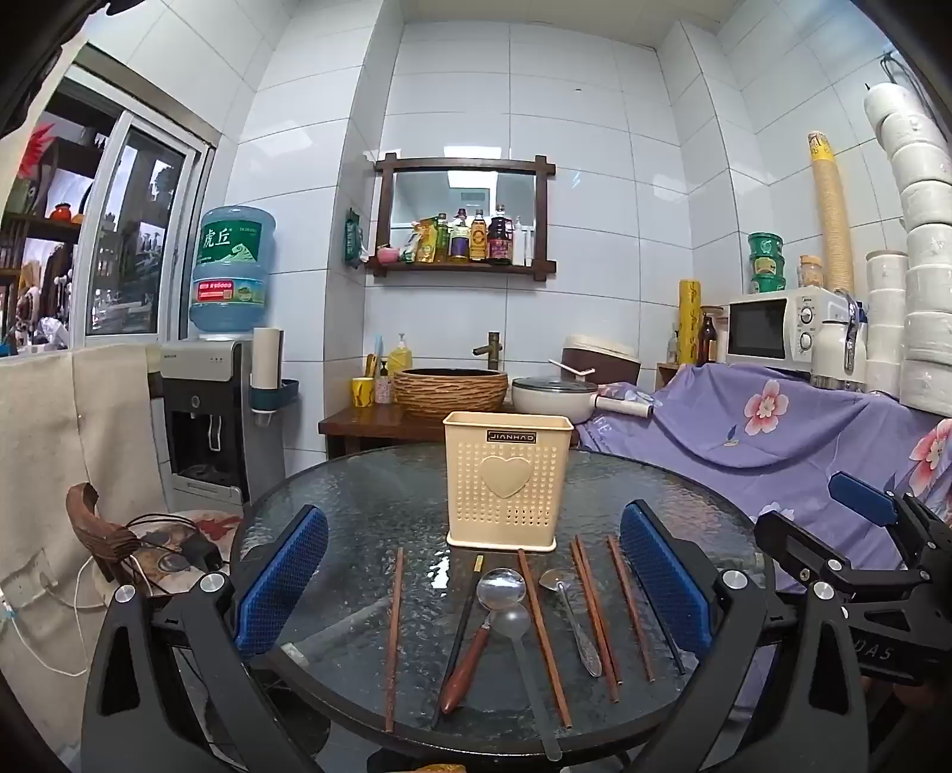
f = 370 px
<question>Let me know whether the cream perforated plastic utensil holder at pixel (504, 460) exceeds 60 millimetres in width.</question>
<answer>yes</answer>
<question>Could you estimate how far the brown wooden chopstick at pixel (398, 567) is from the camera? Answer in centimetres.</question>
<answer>around 36.5 centimetres</answer>
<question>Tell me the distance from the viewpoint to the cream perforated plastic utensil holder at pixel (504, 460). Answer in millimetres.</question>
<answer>around 398 millimetres</answer>
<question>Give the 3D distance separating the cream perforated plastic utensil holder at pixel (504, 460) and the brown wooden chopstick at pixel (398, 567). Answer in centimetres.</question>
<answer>around 16.8 centimetres</answer>
